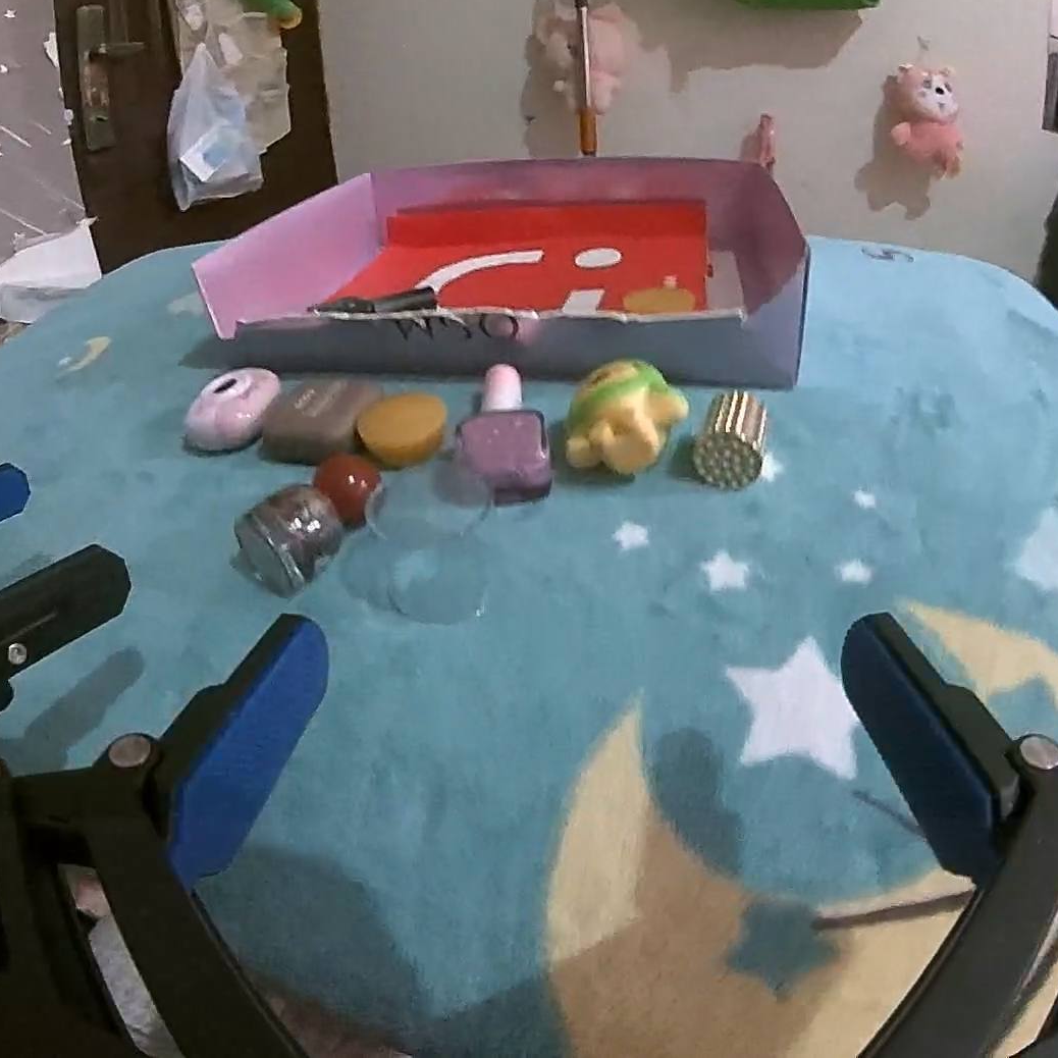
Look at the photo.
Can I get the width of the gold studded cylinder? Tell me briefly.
About 2.4 cm across.
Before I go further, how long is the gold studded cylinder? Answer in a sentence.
I'd put the gold studded cylinder at 3.7 cm.
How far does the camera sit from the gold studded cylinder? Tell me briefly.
21.4 cm, roughly.
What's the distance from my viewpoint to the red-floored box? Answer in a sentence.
It's roughly 42.2 cm from the lens.
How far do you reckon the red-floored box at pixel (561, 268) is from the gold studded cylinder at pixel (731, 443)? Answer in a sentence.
The distance is about 24.9 cm.
